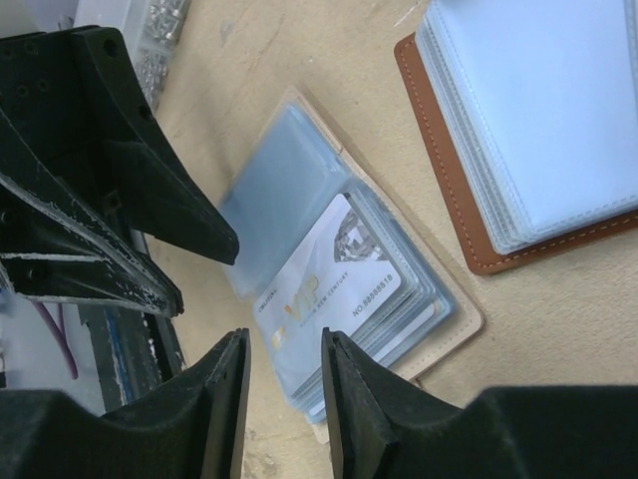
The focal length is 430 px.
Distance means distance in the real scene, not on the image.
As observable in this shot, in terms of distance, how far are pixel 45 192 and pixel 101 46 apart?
7.8 cm

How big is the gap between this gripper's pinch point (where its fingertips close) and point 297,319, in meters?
0.06

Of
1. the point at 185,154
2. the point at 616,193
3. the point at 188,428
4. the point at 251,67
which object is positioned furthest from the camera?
the point at 185,154

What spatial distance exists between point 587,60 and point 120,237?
0.561 feet

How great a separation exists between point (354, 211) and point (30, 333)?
2.047ft

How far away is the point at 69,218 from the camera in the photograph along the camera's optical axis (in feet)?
0.53

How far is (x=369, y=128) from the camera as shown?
208 millimetres

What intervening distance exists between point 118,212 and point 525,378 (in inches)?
8.03

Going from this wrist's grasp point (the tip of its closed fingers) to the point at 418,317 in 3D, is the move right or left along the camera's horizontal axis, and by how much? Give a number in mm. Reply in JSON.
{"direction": "right", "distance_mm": 50}

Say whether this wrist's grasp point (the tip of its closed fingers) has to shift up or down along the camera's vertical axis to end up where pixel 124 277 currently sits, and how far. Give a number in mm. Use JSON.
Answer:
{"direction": "up", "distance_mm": 22}

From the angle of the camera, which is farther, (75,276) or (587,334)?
(75,276)

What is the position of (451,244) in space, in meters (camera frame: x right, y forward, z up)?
(0.052, 0.176, -0.002)

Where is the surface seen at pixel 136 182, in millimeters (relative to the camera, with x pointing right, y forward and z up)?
(-90, 207, 28)

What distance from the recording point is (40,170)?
15.8cm

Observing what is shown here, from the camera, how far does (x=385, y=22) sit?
0.20 metres

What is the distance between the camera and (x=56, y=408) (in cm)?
3.7

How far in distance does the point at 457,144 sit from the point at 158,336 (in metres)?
0.28

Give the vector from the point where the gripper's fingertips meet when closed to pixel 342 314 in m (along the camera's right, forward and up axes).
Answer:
(0.022, 0.042, 0.005)

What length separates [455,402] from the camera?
0.17m

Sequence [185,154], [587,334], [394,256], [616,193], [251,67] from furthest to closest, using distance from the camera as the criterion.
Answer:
[185,154] → [251,67] → [394,256] → [587,334] → [616,193]

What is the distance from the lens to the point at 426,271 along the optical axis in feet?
0.56

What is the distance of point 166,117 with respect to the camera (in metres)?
0.35

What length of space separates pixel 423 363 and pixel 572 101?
0.11 meters

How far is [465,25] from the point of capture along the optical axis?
0.15 m

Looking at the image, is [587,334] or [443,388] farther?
[443,388]

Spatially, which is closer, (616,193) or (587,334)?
(616,193)

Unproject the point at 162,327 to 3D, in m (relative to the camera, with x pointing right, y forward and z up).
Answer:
(-0.126, 0.341, -0.071)
